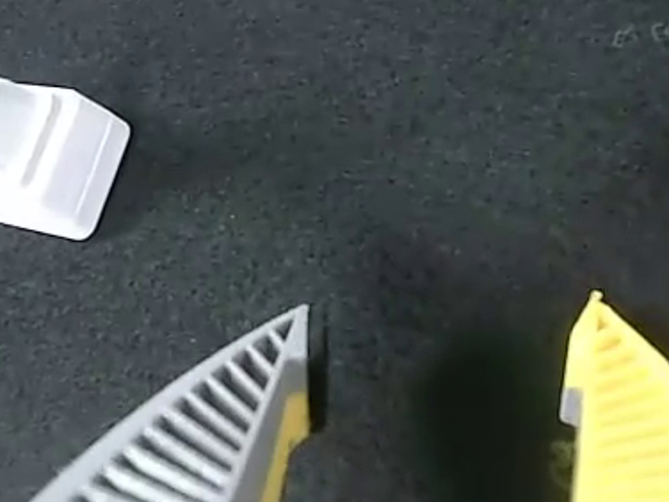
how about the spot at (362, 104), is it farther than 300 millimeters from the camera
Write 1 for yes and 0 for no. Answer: 0
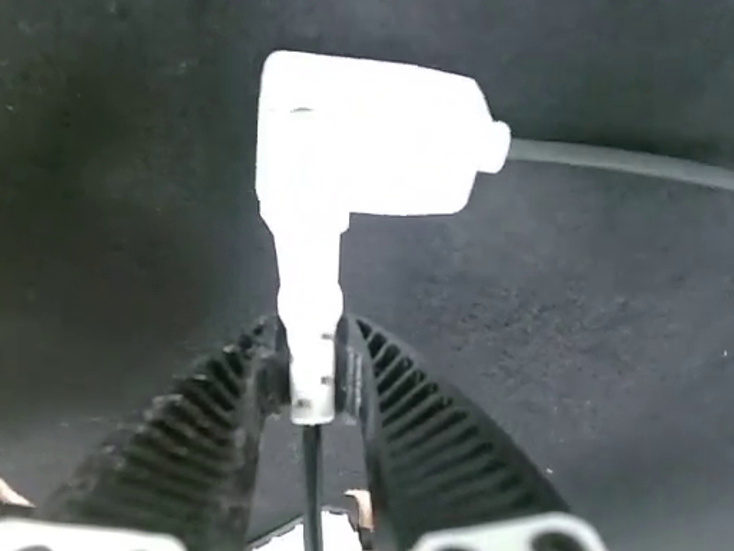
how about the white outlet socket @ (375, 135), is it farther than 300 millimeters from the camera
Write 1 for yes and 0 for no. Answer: 0
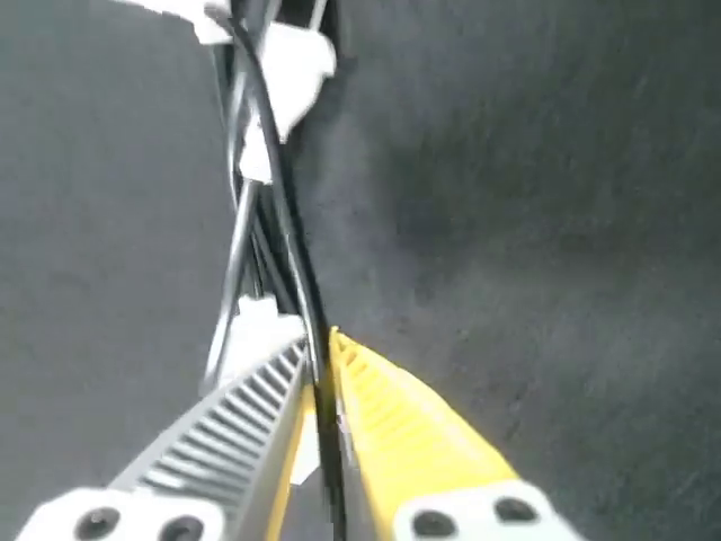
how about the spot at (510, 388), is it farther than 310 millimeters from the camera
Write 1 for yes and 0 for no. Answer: 0
